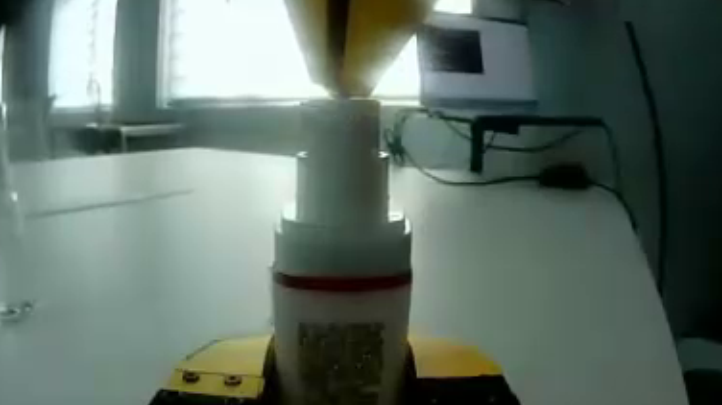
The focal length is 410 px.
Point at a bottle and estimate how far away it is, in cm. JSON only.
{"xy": [340, 273], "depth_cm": 7.4}
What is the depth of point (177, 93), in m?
2.268
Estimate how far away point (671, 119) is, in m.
0.780
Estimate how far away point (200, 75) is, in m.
2.148
